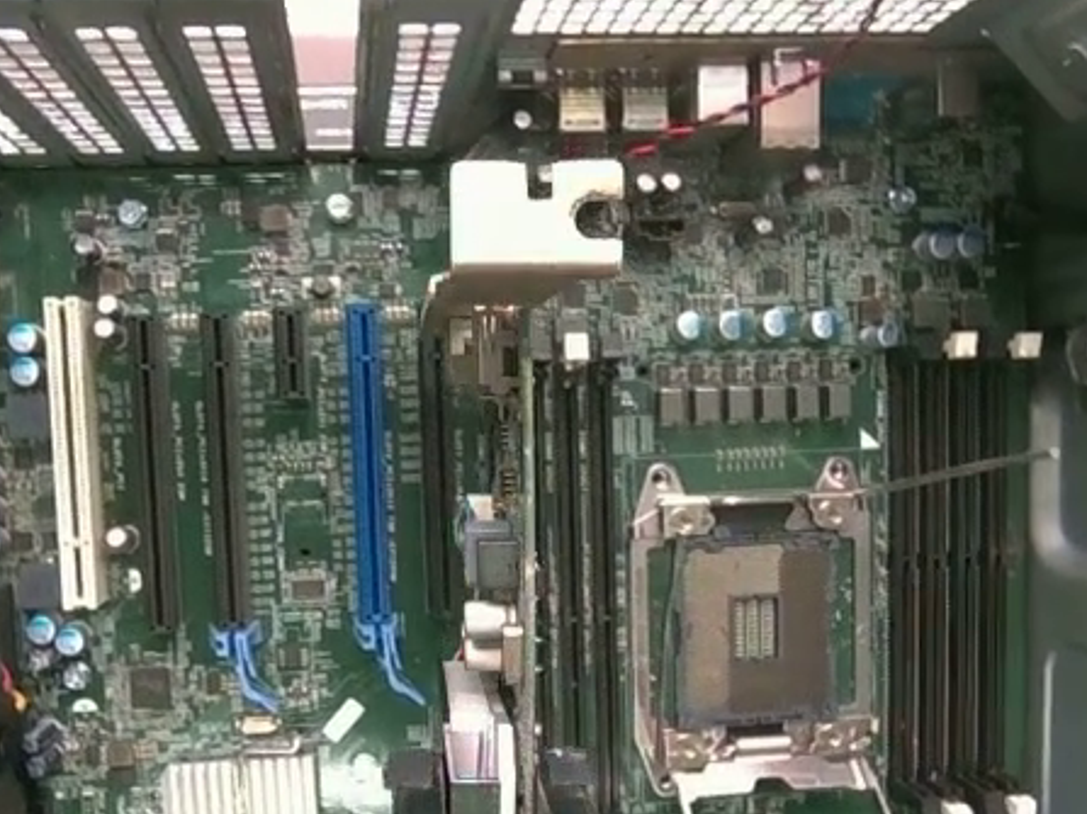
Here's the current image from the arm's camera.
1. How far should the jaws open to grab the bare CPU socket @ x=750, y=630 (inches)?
1.9 inches
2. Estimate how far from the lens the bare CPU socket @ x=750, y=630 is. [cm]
29.3 centimeters from the camera.
